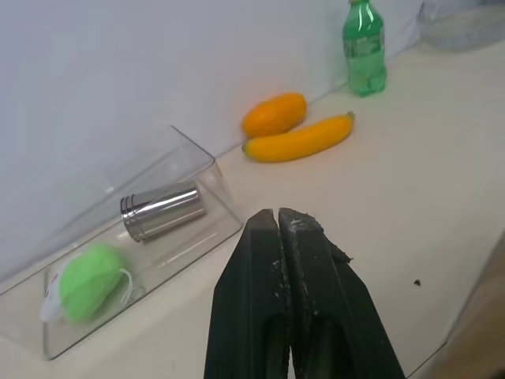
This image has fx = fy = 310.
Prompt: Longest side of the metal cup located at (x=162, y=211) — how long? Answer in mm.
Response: 96 mm

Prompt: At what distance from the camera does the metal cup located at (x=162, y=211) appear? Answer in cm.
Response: 37.1 cm

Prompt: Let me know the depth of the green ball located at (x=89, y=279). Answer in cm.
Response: 30.9 cm

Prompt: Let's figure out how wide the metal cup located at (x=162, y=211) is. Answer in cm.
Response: 5.0 cm

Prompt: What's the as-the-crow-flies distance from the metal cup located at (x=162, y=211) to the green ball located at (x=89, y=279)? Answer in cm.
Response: 10.5 cm

